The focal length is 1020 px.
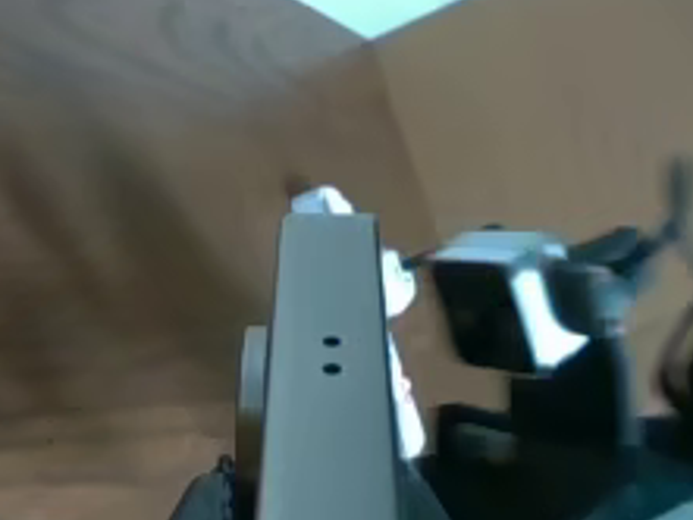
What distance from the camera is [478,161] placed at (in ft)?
3.797

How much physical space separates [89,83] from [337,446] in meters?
0.492

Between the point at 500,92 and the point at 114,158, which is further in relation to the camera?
the point at 500,92

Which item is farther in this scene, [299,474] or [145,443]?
[145,443]

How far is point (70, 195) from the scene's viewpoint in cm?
48.8

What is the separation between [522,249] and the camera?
0.325 metres

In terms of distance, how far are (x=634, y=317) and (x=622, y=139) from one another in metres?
0.193

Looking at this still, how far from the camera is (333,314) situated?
10.0cm

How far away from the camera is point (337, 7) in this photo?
3.423 feet

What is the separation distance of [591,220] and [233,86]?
20.48 inches

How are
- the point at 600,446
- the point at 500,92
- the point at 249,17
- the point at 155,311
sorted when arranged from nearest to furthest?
the point at 600,446
the point at 155,311
the point at 249,17
the point at 500,92

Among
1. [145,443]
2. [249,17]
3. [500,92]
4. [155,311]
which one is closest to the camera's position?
[145,443]

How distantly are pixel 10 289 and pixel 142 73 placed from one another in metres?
0.219

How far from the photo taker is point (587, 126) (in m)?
1.114

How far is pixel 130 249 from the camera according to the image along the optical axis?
525mm

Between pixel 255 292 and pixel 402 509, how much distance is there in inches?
22.43

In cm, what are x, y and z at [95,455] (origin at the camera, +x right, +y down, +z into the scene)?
(-10.6, 8.2, 44.0)

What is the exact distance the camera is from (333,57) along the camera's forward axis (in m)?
1.026

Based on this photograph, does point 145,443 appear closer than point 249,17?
Yes

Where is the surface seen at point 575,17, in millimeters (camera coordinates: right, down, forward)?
(255, -272, 1118)

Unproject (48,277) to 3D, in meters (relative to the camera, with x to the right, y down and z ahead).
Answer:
(-0.131, 0.007, 0.450)

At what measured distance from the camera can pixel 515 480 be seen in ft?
1.087

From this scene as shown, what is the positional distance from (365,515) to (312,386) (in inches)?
0.59
